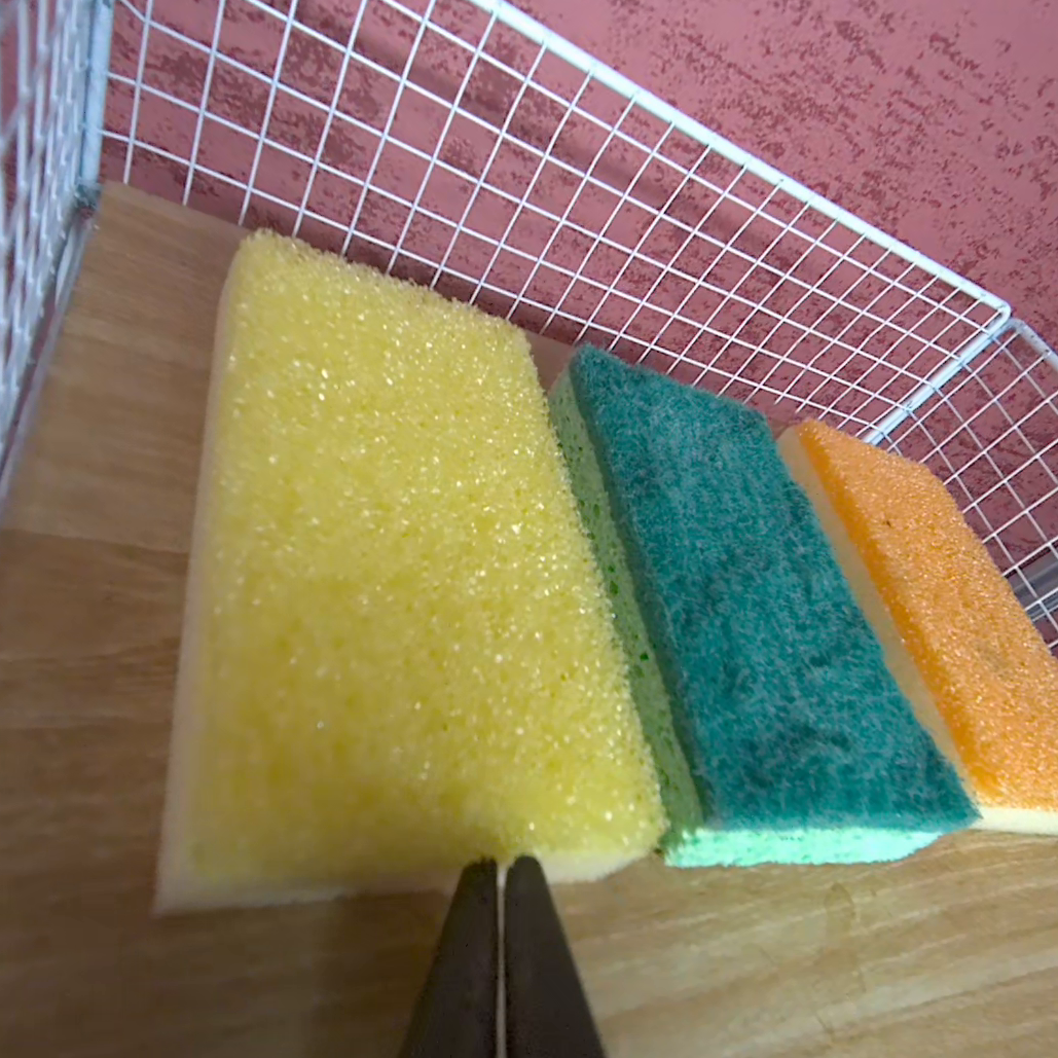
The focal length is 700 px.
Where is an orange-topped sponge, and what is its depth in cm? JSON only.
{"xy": [985, 684], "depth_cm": 18.0}
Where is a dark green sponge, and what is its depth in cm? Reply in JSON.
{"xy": [821, 770], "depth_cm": 12.6}
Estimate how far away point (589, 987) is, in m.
0.106
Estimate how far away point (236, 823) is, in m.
0.080
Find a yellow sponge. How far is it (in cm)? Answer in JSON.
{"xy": [402, 701], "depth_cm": 9.7}
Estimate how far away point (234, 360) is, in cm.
12.0
